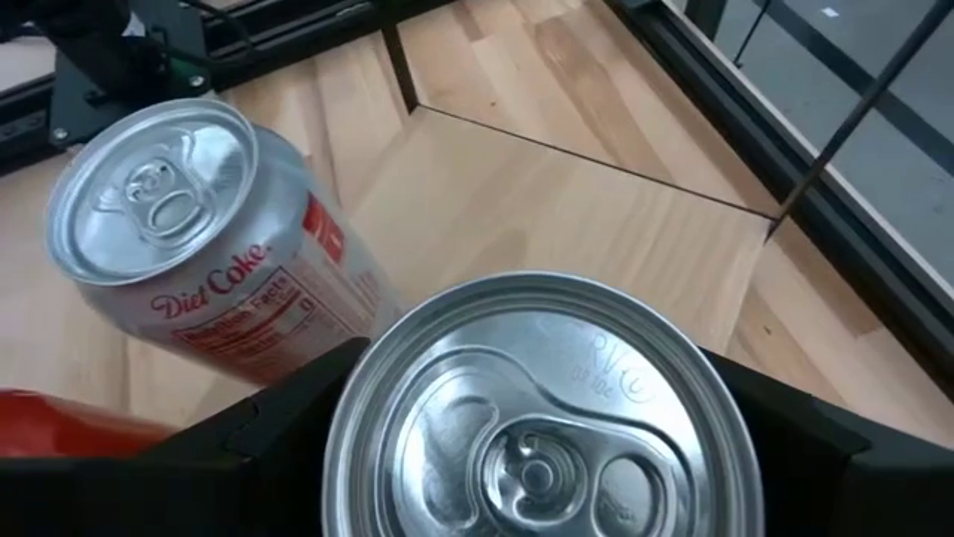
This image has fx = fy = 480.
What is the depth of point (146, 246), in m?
0.106
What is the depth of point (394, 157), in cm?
27.0
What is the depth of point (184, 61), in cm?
36.2
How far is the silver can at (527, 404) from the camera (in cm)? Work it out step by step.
Physical size ≈ 5.7 cm
Edge pixels: (339, 404), (737, 404)
Apparent size = 737 − 339 = 398 px
Distance = focal length × physical size / apparent size = 480 × 5.7 / 398 = 6.9 cm
